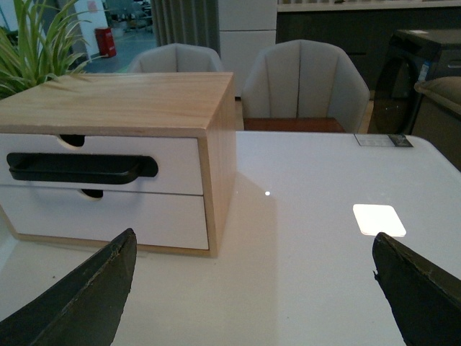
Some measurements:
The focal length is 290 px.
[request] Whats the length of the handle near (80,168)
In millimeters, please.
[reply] 186 mm
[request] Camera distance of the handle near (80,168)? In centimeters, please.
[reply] 34.3 cm
